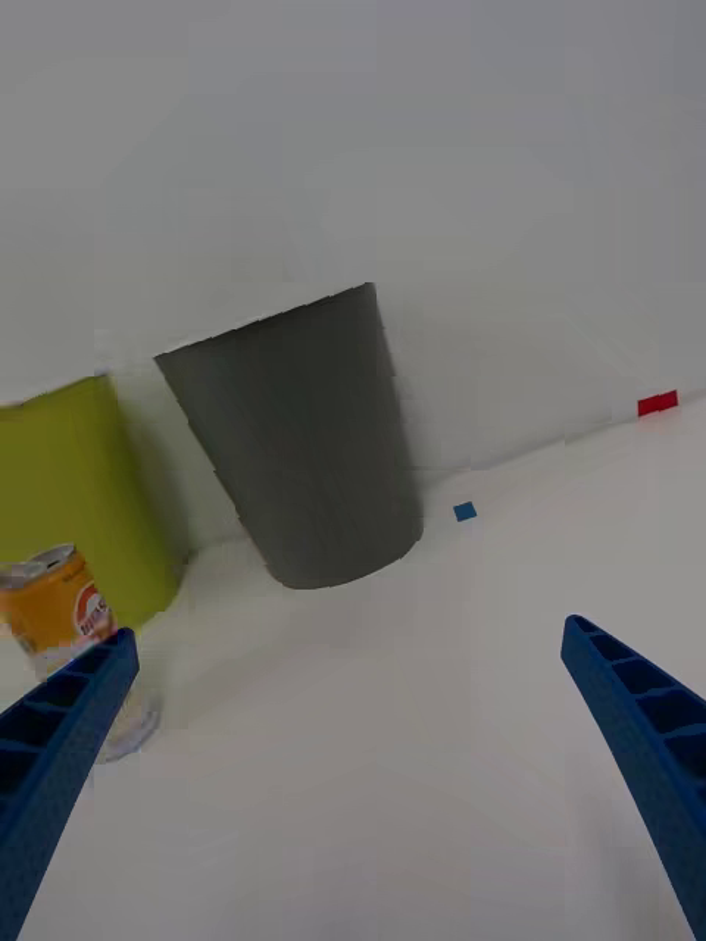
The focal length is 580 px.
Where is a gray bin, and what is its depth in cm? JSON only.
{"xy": [303, 443], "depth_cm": 44.6}
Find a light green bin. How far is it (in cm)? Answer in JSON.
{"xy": [66, 491], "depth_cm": 48.3}
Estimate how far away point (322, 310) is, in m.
0.416
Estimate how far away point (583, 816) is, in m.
0.238
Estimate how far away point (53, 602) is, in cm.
33.6
